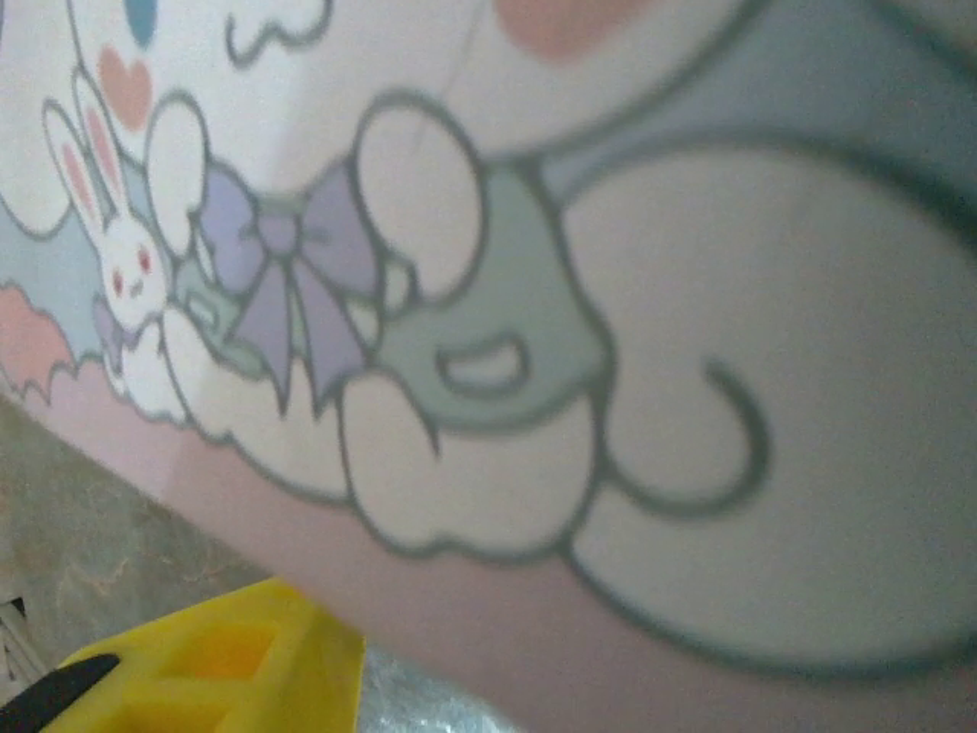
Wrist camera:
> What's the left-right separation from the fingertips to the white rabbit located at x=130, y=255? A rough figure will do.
3 centimetres left, more or less.
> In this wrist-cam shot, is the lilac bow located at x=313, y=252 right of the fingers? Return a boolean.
false
